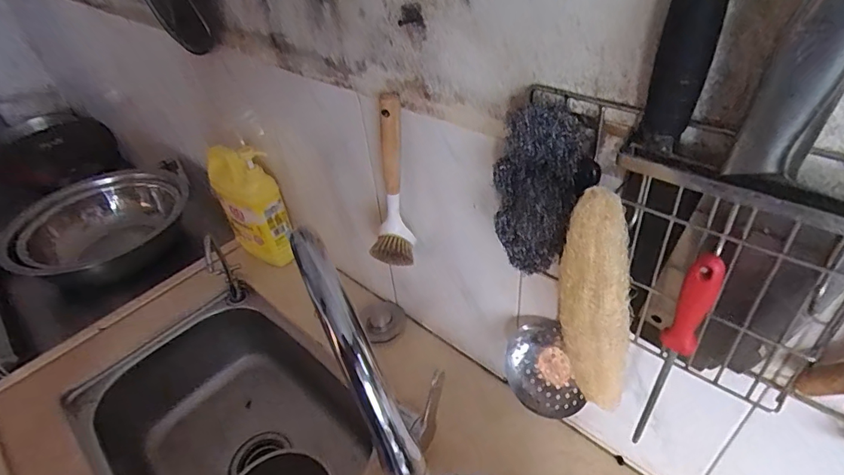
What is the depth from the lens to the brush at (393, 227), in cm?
59.4
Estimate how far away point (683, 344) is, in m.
0.389
